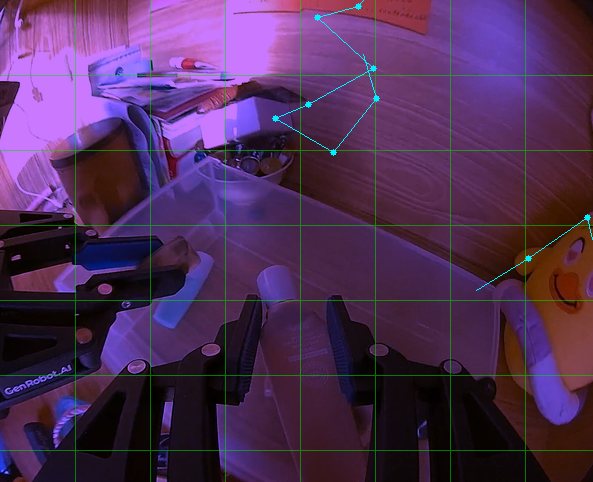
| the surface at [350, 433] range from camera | 8.2 cm. |
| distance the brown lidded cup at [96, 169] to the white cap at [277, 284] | 19.5 cm. |
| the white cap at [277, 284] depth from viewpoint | 12.3 cm. |
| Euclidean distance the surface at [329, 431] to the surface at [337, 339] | 4.2 cm. |
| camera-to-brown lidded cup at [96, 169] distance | 16.2 cm. |
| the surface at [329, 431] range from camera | 8.0 cm. |
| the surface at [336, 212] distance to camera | 16.5 cm. |
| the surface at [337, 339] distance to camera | 9.3 cm. |
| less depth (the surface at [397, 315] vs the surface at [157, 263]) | The surface at [157, 263]. |
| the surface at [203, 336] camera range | 17.1 cm. |
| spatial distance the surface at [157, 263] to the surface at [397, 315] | 18.5 cm. |
